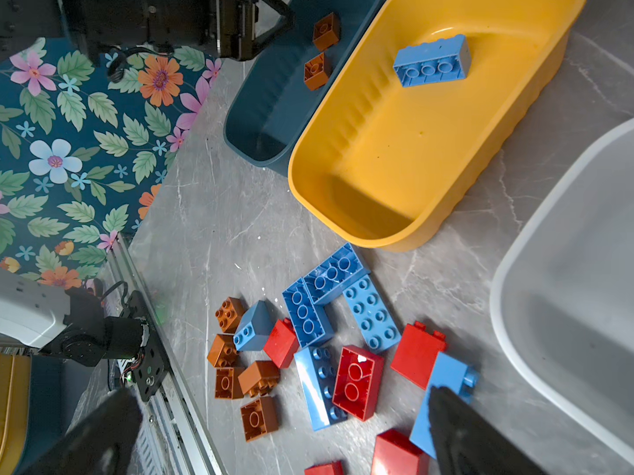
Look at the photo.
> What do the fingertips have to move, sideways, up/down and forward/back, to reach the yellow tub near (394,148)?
Right 12.4 cm, up 2.6 cm, forward 25.6 cm.
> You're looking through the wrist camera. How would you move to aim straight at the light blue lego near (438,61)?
Right 15.3 cm, up 10.2 cm.
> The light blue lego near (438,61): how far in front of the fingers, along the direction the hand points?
~26.0 cm.
